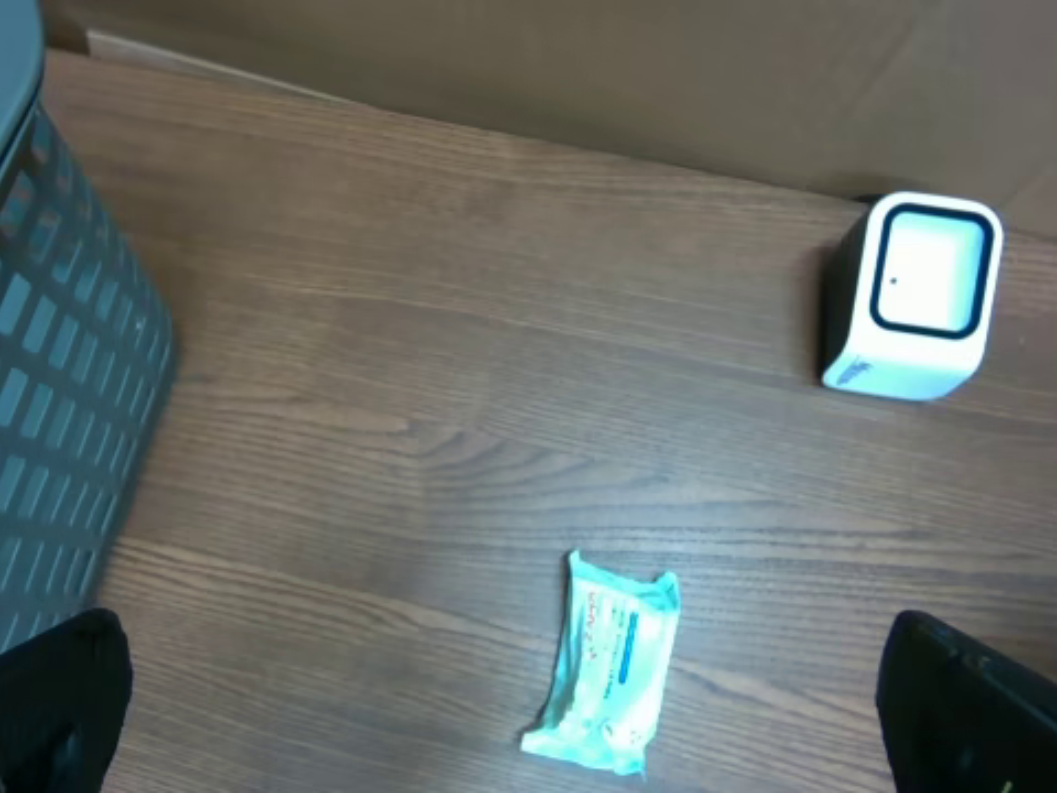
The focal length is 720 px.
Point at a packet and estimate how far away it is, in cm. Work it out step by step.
Position in the image: (593, 730)
Edges: (561, 653), (664, 679)
Span in the image = √((664 - 561)² + (679 - 653)²) = 106 px
Actual span ≈ 6.5 cm
Distance from the camera = focal length × actual span / span in the image = 720 × 6.5 / 106 = 44.2 cm
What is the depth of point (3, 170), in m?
0.26
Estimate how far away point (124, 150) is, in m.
0.58
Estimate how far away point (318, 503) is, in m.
0.50
